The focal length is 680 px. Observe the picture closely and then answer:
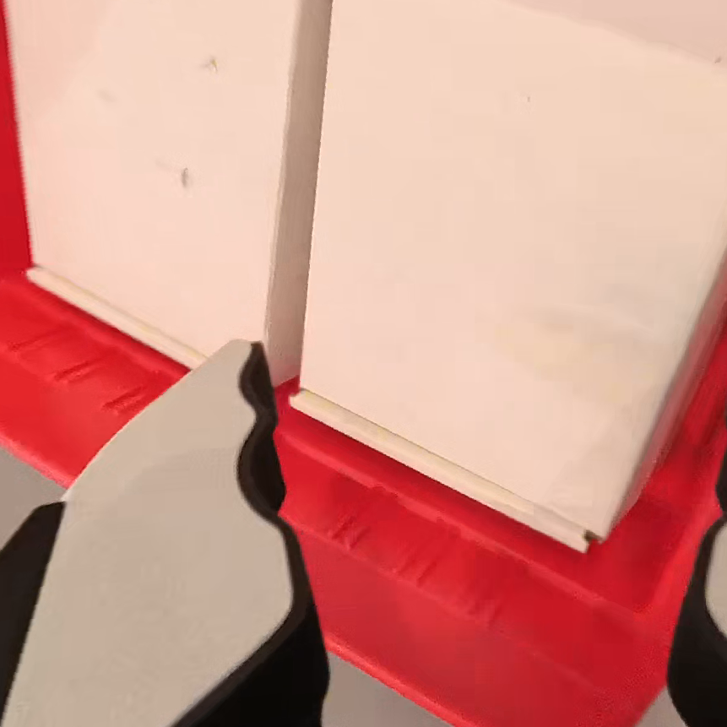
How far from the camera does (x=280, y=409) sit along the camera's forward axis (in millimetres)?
248

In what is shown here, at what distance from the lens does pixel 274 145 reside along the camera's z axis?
0.635 ft

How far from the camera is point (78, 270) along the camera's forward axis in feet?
0.862

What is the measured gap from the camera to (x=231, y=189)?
0.682 feet

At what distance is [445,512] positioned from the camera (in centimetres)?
21.3

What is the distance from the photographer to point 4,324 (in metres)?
0.279

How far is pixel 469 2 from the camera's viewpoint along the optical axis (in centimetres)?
14.7

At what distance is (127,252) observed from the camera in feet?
0.803
